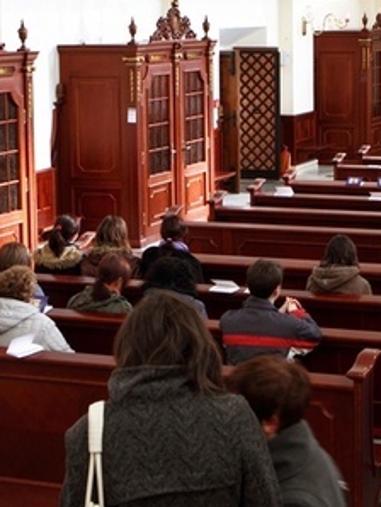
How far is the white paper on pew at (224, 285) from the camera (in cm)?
823.0
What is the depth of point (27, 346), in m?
6.363
